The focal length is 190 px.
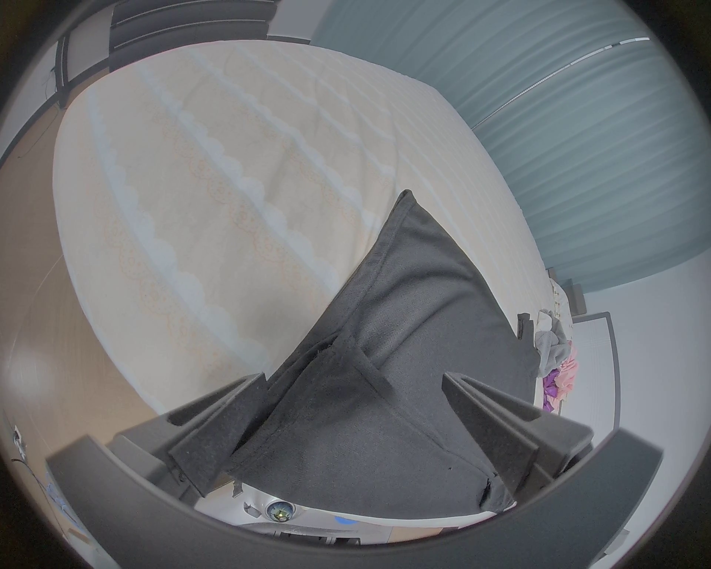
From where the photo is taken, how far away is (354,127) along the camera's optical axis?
21.2cm

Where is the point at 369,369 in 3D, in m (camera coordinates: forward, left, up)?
(0.142, -0.011, -0.066)

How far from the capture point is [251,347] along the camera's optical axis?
0.355 feet

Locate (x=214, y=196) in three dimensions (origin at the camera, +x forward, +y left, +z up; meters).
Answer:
(0.111, 0.099, 0.062)

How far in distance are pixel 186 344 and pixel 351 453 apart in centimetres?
13.8

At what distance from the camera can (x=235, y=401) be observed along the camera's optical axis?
6.5cm

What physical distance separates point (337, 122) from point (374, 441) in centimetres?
34.1

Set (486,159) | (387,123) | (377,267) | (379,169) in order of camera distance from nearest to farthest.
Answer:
(377,267) < (379,169) < (387,123) < (486,159)

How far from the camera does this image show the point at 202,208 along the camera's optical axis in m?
0.105

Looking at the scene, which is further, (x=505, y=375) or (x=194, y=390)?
(x=505, y=375)

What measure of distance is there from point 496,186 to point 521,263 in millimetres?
320

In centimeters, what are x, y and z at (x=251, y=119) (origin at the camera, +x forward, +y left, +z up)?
(13.8, 10.0, 16.0)

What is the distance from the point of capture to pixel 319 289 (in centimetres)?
14.1

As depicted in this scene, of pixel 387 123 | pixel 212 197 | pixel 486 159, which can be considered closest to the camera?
pixel 212 197

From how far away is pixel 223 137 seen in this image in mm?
120

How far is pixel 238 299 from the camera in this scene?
11.0 cm

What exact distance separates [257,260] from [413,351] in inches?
5.95

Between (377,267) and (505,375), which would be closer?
(377,267)

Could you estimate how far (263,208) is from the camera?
12.9cm

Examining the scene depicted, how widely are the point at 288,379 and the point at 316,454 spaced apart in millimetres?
60

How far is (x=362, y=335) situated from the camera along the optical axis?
0.146 meters

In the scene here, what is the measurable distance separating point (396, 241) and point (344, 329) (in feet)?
0.338

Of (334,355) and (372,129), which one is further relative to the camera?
(372,129)
